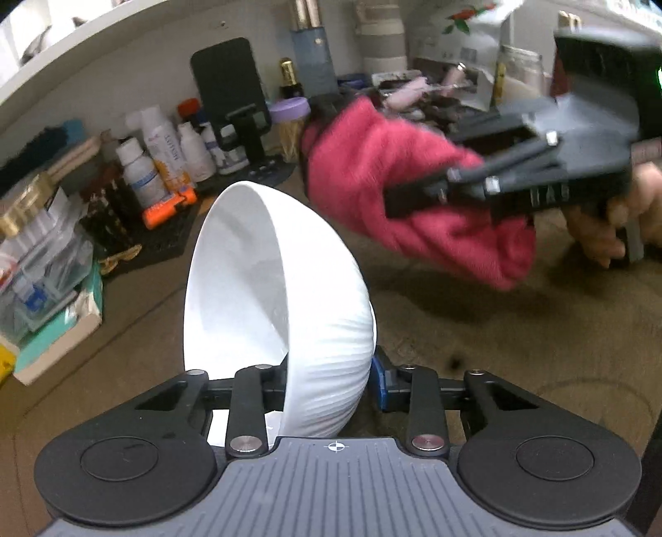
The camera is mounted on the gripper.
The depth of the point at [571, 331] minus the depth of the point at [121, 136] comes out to -129 mm.
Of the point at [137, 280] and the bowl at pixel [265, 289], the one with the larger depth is the point at [137, 280].
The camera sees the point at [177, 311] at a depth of 222 mm.
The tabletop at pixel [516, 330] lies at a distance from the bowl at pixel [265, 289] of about 152 mm.
